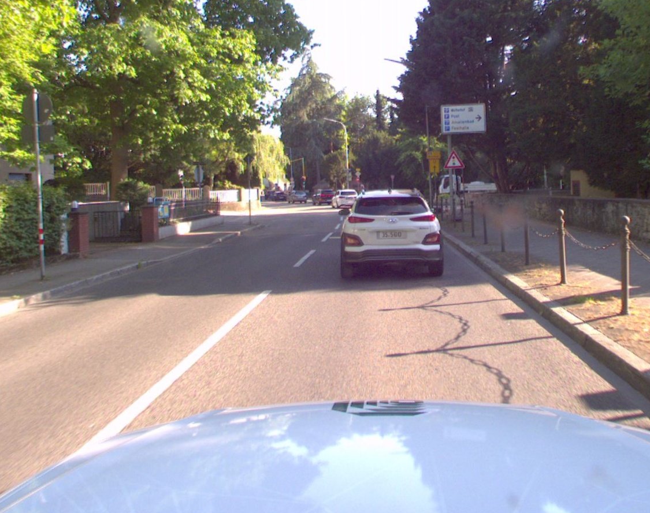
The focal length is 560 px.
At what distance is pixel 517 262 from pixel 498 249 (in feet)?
7.18

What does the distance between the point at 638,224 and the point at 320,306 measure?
8.34m

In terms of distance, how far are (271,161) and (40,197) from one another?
3114 centimetres

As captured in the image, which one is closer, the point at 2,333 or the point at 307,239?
the point at 2,333

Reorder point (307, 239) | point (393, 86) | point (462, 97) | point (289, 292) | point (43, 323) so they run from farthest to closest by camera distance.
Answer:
1. point (393, 86)
2. point (462, 97)
3. point (307, 239)
4. point (289, 292)
5. point (43, 323)

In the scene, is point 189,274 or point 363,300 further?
point 189,274

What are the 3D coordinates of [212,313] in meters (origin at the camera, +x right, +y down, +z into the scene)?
(-1.40, 0.69, 7.50)

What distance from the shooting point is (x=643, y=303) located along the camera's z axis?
6.27m

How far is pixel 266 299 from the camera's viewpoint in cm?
828

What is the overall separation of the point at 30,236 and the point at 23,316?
5.04 m

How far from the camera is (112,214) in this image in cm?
1929

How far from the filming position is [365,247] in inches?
370

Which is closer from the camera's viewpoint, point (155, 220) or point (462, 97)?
point (155, 220)

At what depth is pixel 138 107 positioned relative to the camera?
21832 mm

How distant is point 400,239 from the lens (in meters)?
9.38

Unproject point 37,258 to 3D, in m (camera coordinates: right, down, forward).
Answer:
(-6.49, -0.03, 13.49)

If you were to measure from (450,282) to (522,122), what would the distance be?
14.6 meters

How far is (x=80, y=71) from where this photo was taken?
1686 cm

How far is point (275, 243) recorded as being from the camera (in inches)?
691

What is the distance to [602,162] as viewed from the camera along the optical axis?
63.2 ft

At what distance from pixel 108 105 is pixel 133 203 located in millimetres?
4690

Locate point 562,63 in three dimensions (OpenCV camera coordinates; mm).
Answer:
(9929, -7890, 21775)

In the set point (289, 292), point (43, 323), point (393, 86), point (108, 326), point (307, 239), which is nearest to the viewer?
point (108, 326)
